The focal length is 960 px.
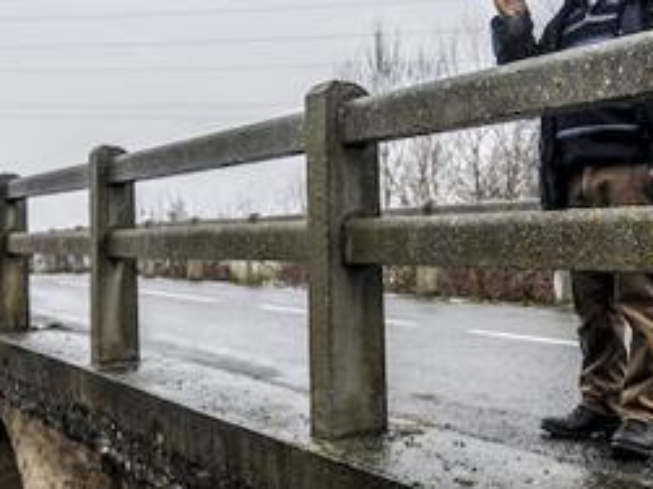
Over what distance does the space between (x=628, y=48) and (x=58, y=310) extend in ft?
32.8

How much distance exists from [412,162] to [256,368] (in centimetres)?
1496

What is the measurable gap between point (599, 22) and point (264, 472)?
1.75 metres

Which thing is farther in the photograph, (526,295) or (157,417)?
(526,295)

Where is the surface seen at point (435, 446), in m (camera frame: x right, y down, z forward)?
(0.32, 0.59, 2.80)

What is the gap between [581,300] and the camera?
128 inches

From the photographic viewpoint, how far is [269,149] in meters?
3.43

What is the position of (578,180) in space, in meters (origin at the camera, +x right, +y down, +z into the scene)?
(0.81, -0.20, 3.13)

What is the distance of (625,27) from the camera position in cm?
293

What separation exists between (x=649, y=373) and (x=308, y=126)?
1278 mm

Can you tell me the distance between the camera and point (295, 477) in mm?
2885

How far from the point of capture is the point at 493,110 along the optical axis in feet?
8.12

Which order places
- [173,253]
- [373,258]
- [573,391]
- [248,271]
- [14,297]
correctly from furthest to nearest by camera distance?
1. [248,271]
2. [14,297]
3. [573,391]
4. [173,253]
5. [373,258]

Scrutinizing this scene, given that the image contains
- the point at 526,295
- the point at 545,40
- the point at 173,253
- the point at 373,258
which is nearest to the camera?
the point at 373,258

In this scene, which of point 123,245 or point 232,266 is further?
point 232,266

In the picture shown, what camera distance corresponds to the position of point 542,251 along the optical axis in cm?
234

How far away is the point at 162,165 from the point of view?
4.22 meters

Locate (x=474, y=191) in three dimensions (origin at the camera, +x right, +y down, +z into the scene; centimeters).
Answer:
(285, -101, 1878)

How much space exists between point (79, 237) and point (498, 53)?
2.82 meters

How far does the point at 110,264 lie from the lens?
461 centimetres

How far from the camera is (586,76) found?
2.21 metres

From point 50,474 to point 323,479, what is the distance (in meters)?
3.19

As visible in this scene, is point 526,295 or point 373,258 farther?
point 526,295
